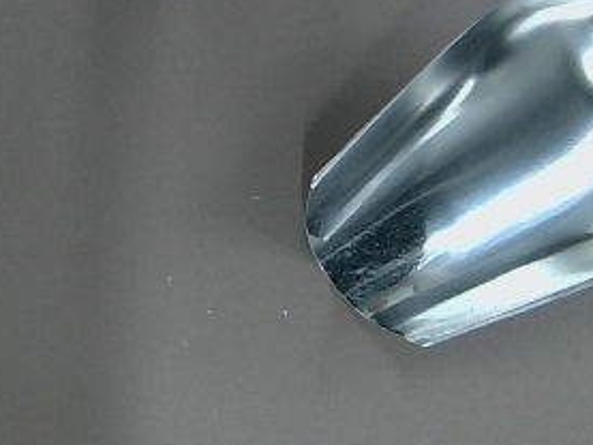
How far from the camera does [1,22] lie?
0.351 m

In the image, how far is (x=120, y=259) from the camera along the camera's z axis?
0.358 m

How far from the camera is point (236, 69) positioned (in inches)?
14.17

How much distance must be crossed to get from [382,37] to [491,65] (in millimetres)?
44

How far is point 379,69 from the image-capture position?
1.198 feet

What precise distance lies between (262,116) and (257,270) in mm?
56

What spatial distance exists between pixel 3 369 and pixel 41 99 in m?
0.100

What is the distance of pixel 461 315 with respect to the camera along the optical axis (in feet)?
1.158

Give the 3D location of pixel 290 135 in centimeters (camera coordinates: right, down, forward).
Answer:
(-0.2, -3.2, 36.2)

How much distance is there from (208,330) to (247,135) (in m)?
0.072

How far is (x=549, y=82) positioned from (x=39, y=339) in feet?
0.652

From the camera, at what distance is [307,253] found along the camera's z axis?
36.4cm

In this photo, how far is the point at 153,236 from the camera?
1.176 feet

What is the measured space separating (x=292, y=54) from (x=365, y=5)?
3.2 cm

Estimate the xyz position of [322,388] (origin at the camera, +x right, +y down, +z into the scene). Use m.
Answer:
(0.009, 0.059, 0.366)

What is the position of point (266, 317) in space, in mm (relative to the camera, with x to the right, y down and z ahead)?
(-11, 34, 363)

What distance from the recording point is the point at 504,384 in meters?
0.372

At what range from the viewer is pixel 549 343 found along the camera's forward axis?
1.224ft
